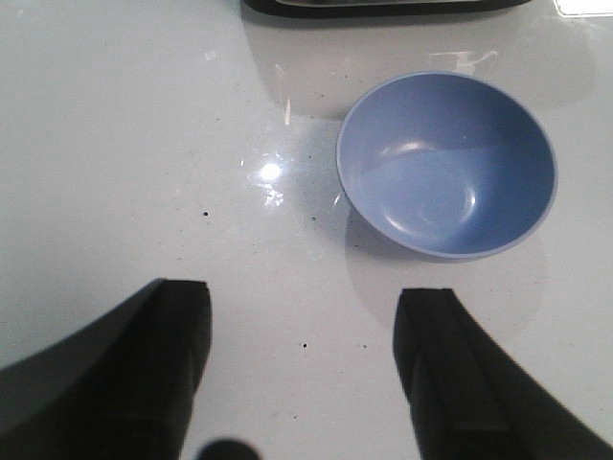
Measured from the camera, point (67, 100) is 388 mm away.
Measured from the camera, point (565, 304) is 308 mm away.
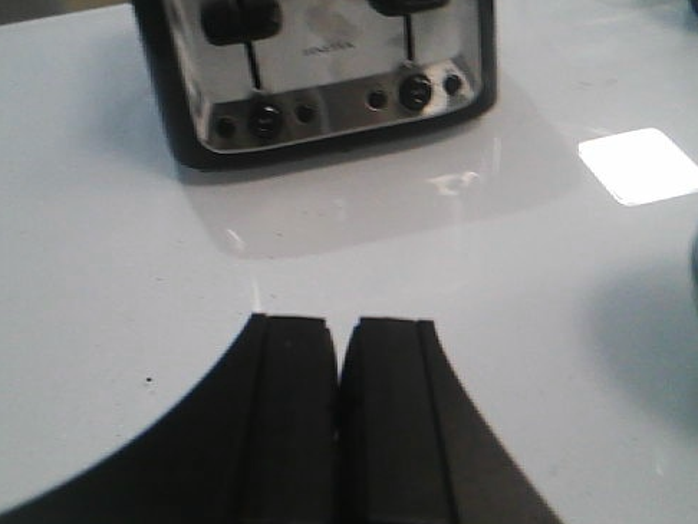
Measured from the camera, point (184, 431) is 84 mm away.
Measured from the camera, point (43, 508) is 69 mm away.
